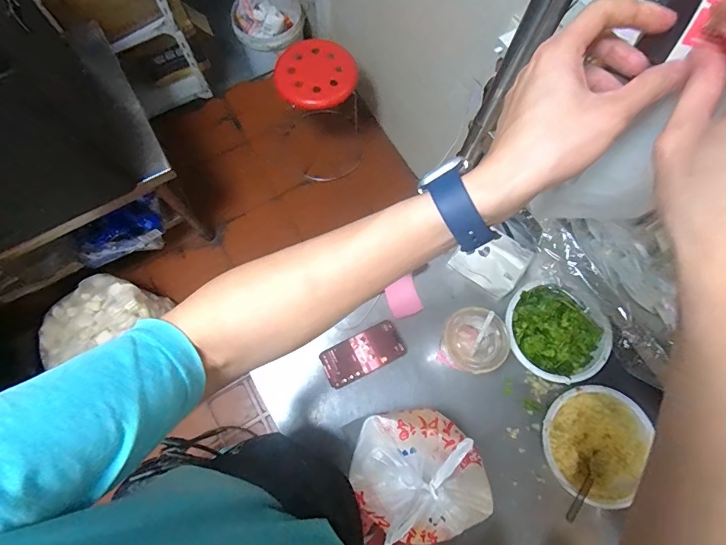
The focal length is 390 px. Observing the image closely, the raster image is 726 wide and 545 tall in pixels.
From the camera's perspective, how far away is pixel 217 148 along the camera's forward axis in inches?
69.13

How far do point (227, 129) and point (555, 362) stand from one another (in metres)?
1.64

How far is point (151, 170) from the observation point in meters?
1.10

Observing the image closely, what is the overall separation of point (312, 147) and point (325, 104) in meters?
0.42

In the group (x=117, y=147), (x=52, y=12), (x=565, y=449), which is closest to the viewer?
(x=565, y=449)

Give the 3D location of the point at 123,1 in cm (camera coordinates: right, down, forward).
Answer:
(-83.9, -94.9, 138.3)

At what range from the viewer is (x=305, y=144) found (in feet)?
5.71

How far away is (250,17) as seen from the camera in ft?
6.19

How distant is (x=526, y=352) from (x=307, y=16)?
1857 mm

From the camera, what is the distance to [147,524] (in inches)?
9.82

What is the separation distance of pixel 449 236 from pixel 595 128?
0.10 m

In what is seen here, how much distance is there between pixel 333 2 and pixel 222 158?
0.84 meters

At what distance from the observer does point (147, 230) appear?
1.37 meters

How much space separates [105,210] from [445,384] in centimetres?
100.9

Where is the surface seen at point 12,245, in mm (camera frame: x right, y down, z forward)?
(-891, -69, 1005)

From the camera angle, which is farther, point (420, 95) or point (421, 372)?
point (420, 95)

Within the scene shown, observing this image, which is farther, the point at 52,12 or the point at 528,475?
the point at 52,12

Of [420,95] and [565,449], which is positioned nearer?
[565,449]

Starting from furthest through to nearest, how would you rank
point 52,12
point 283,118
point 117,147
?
point 283,118, point 52,12, point 117,147

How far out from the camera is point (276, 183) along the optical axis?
1.79 m

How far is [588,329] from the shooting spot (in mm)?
672

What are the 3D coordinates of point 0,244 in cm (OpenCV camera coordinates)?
(-90.6, -7.0, 98.6)

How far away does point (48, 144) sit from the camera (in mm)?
903
